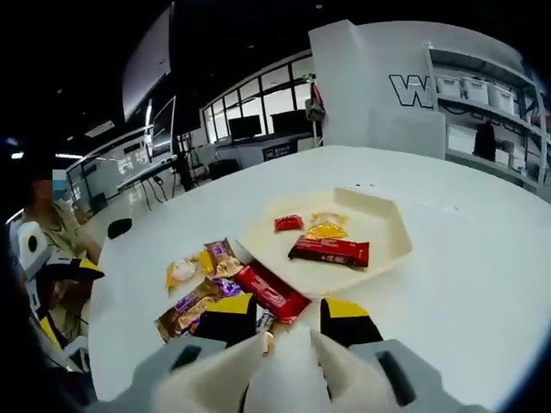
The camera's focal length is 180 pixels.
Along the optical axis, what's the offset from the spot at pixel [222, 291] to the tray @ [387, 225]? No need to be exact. Estimated 6cm.
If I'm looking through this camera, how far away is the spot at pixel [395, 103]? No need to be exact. Close to 169cm.
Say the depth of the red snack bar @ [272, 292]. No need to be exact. Approximately 16cm.
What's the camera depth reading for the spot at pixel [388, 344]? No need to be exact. About 5cm.
